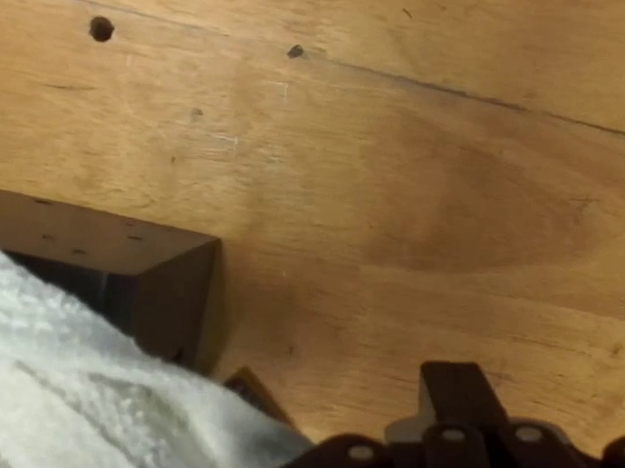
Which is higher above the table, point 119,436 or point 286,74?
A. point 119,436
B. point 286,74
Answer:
A.
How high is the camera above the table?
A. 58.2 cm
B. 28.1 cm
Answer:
B.
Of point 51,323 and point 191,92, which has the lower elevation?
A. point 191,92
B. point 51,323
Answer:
A.
